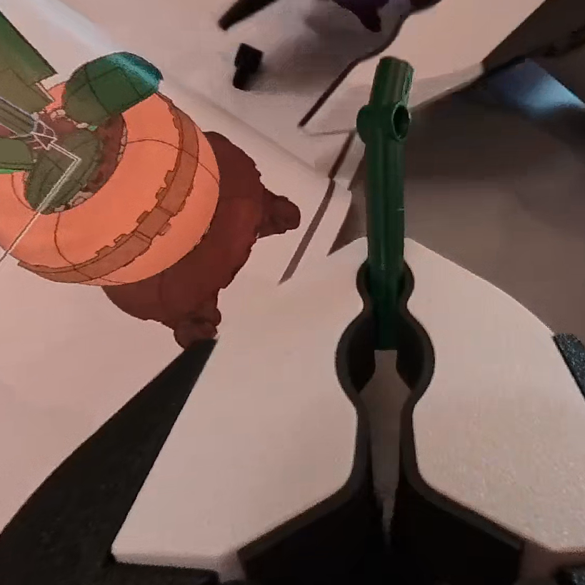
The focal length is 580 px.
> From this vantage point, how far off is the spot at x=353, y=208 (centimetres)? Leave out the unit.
19.8
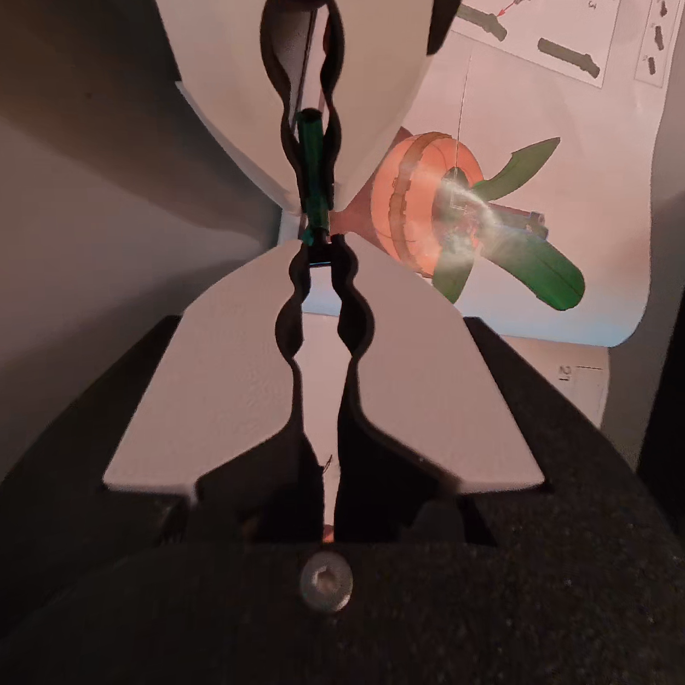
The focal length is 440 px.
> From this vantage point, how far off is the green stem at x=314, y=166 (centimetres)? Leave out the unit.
12.3
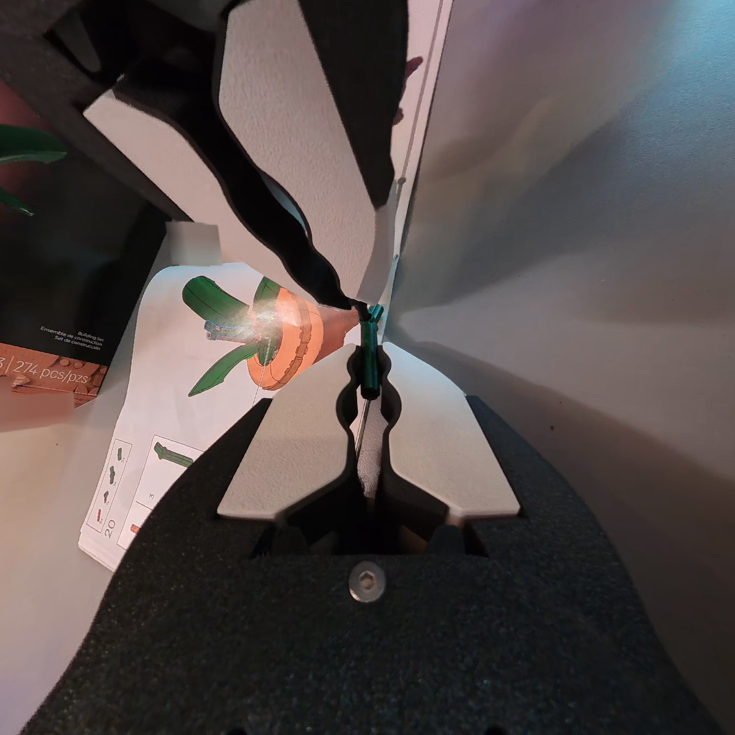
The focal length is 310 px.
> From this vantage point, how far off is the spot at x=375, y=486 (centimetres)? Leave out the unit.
13.3
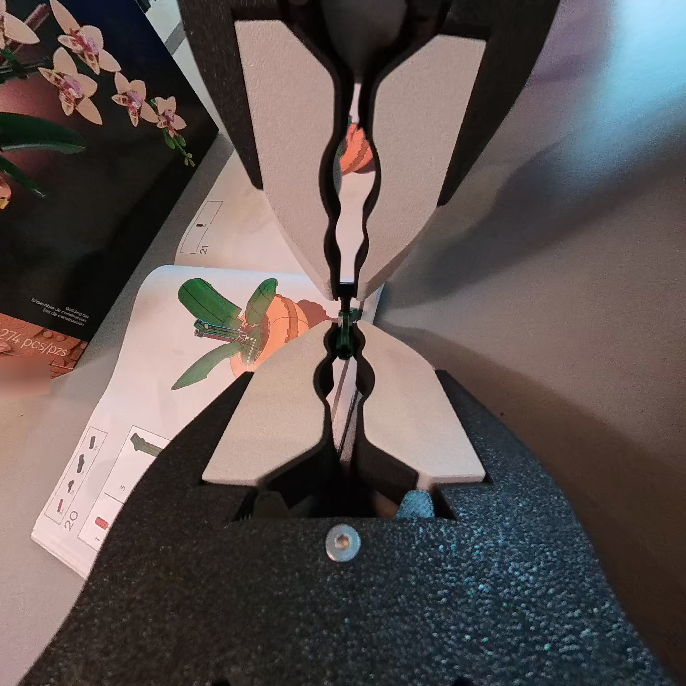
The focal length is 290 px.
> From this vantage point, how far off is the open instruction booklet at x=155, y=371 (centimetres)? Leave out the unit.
19.4
